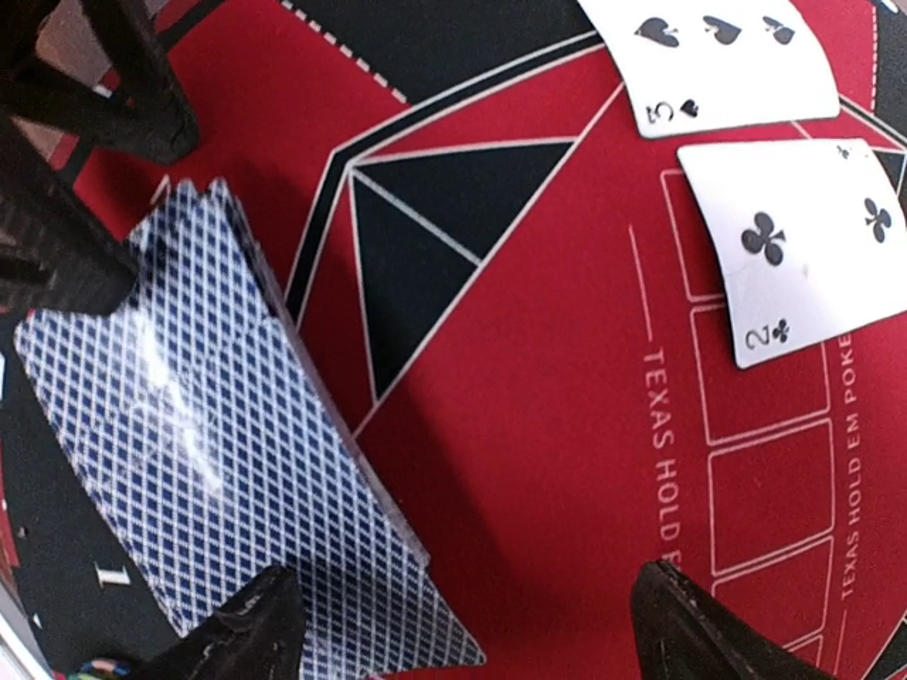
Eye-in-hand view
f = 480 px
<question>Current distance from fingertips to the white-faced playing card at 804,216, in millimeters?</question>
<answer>133</answer>
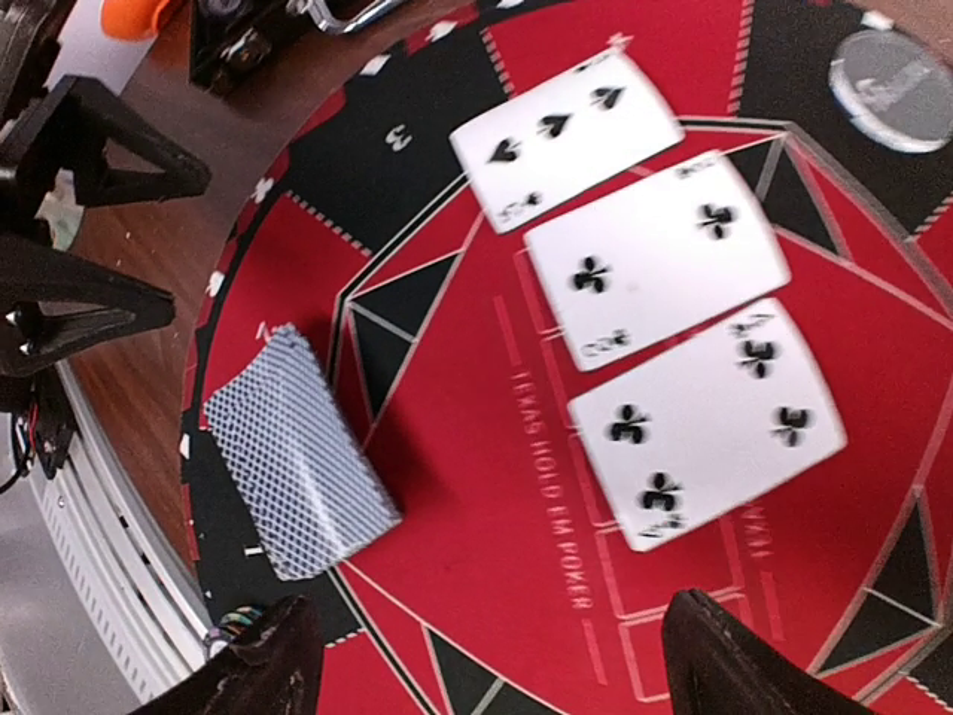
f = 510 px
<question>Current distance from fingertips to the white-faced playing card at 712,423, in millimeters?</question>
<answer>107</answer>
